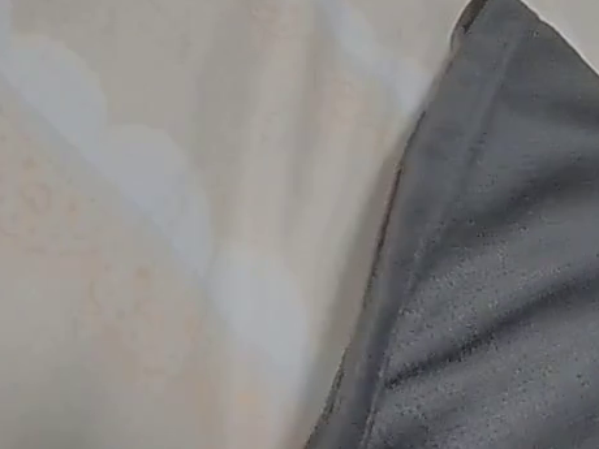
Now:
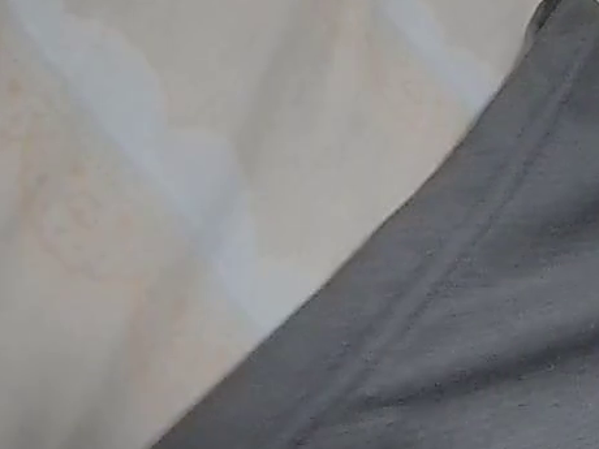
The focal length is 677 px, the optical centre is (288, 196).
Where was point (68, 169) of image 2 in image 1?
[18, 168]
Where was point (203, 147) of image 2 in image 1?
[141, 145]
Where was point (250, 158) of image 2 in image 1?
[185, 153]
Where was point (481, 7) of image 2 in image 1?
[412, 8]
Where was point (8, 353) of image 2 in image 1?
out of view
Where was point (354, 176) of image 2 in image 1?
[283, 168]
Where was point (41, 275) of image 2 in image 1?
out of view
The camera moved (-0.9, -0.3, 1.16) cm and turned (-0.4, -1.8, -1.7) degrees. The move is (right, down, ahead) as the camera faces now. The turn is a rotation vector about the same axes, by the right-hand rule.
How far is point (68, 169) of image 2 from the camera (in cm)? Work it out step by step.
Same point in image 1: (18, 168)
Lens distortion: too large to triangulate
Depth ~ 10.2 cm
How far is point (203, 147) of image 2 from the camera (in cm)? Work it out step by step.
Same point in image 1: (141, 145)
Lens distortion: small
With the camera's turn undone = (141, 145) rotated by (0.4, 1.8, 1.7) degrees = (165, 137)
Shift in x = 165 - 203 = -38 px
Pixels from centre = 165 - 288 = -123 px
Depth = (focal length * move right - pixels from centre * move ahead) / shift = (677 * (-0.9) - (-123) * 1.16) / (-38) = (-609.3 - (-142.68)) / (-38) = -466.62 / (-38) = 12.3 cm
